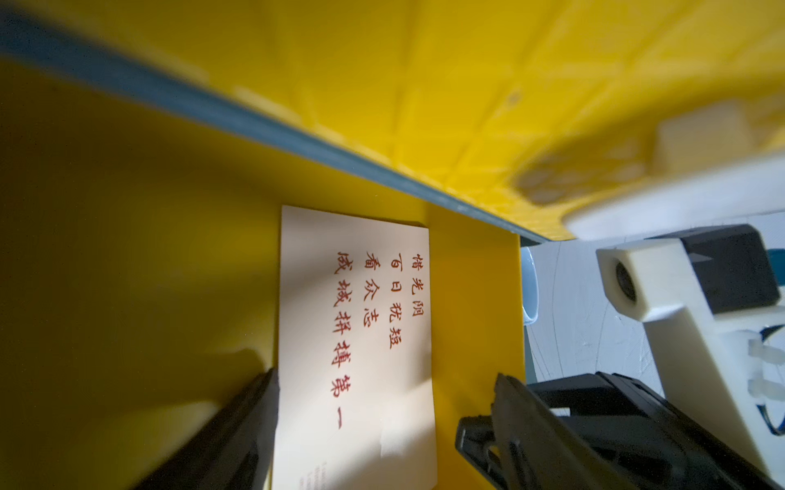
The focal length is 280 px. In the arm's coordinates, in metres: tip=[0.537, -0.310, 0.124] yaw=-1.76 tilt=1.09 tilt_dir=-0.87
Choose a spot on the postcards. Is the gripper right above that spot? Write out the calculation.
Postcards: pixel (357, 314)
Where the gripper would land: (335, 383)
Gap right in the image ~ 0.008 m
Gap up in the image ~ 0.026 m
Image right, in the arm's axes = (cos(yaw), sin(yaw)) = (cos(-1.76), sin(-1.76)) = (-0.188, -0.982)
Image up, in the arm's axes = (-sin(yaw), cos(yaw)) = (0.982, -0.188)
Move = gap right * image right + gap up * image up = 0.008 * (-0.188, -0.982) + 0.026 * (0.982, -0.188) = (0.024, -0.013) m
Goal = tip + move = (0.537, -0.310) + (0.024, -0.013) = (0.561, -0.323) m
Length of the move = sqrt(0.024**2 + (-0.013)**2) = 0.027 m
Lined up (within 0.02 m)? 0.027 >= 0.02, so no
